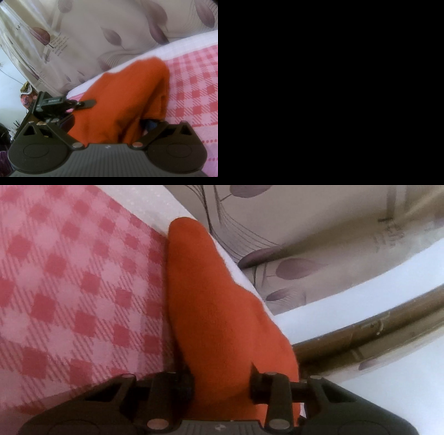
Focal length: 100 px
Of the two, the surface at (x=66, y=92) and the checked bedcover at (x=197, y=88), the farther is the surface at (x=66, y=92).
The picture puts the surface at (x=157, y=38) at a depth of 246mm.
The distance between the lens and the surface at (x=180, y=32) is 182mm.
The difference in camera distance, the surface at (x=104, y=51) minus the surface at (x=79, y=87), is -267mm.
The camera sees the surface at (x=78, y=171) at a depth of 36mm.
